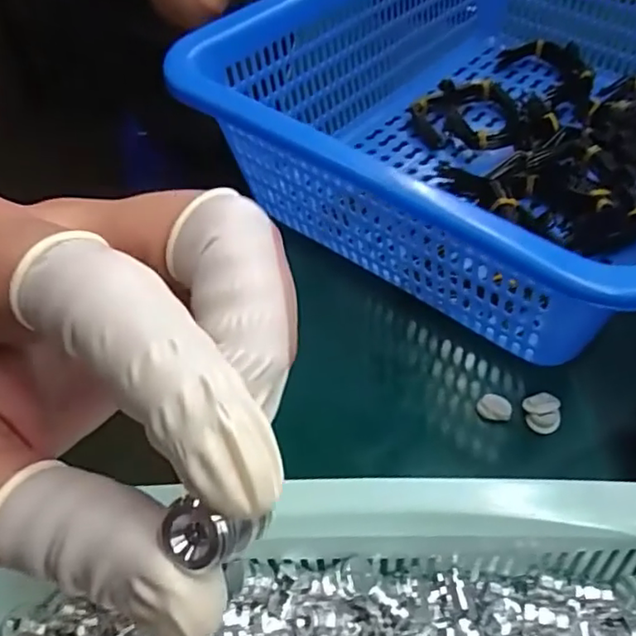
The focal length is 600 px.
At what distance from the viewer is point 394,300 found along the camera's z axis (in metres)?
0.43

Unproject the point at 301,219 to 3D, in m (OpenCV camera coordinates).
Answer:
(-0.011, -0.073, 0.444)

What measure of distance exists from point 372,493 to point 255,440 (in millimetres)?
136

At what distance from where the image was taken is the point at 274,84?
1.569 feet

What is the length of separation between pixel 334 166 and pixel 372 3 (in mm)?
277

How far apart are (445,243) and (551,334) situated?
3.42 inches

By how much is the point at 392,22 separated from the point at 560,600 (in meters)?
0.51

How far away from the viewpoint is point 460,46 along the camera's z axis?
643 mm

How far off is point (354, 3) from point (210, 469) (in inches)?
20.09

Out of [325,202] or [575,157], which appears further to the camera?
[575,157]

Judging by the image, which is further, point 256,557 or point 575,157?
point 575,157

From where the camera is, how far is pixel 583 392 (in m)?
0.39

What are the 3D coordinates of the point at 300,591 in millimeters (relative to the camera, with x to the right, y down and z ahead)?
(-6, 98, 216)

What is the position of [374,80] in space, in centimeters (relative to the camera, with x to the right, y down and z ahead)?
(5.5, -22.5, 56.3)

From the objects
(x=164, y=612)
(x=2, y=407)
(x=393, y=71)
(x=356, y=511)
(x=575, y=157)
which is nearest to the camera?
(x=164, y=612)

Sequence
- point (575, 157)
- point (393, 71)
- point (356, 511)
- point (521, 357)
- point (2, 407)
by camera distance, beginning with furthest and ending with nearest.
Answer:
1. point (393, 71)
2. point (575, 157)
3. point (521, 357)
4. point (356, 511)
5. point (2, 407)

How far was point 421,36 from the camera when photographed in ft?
1.96

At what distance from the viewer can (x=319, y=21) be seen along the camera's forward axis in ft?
1.59

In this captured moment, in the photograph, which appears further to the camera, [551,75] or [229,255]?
[551,75]

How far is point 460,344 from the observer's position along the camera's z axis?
1.361ft

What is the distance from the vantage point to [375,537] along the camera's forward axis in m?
0.22

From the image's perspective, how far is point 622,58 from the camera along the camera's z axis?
0.58 m
